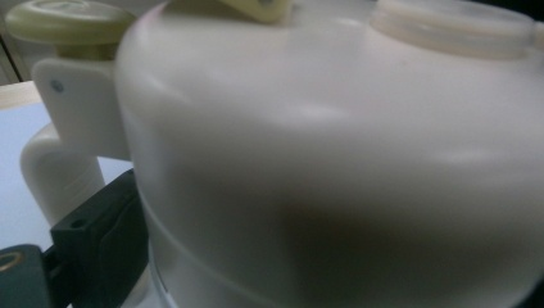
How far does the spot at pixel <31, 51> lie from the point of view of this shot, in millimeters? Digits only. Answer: 1052
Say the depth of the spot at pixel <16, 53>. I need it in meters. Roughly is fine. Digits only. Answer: 1.02
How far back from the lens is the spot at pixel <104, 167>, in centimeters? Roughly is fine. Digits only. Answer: 18
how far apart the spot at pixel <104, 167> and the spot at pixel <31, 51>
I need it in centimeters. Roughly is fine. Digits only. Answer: 125
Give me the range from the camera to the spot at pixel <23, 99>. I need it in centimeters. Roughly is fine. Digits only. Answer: 27
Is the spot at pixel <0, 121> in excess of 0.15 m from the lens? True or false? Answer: True
